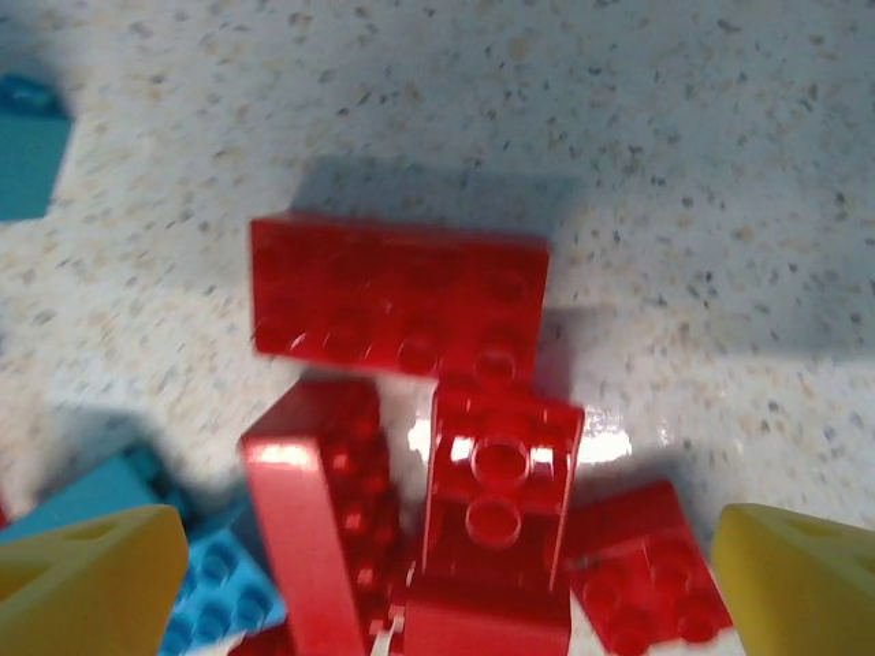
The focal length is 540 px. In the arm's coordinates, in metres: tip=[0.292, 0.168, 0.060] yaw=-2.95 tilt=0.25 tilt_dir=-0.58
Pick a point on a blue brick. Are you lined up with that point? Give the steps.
Blue brick: pixel (34, 126)
Where the gripper would land: (468, 455)
Error right in the picture ≈ -0.104 m
Error up in the picture ≈ 0.072 m
Picture right, in the arm's axes = (cos(yaw), sin(yaw)) = (cos(-2.95), sin(-2.95)) = (-0.982, -0.190)
Picture up, in the arm's axes = (-sin(yaw), cos(yaw)) = (0.190, -0.982)
Move = error right × picture right + error up × picture up = -0.104 × (-0.982, -0.190) + 0.072 × (0.190, -0.982) = (0.116, -0.051) m
Goal = tip + move = (0.292, 0.168) + (0.116, -0.051) = (0.408, 0.117) m
Distance to move = √(0.116² + (-0.051)²) = 0.127 m
Lined up (within 0.02 m)? 0.127 ≥ 0.02, so no
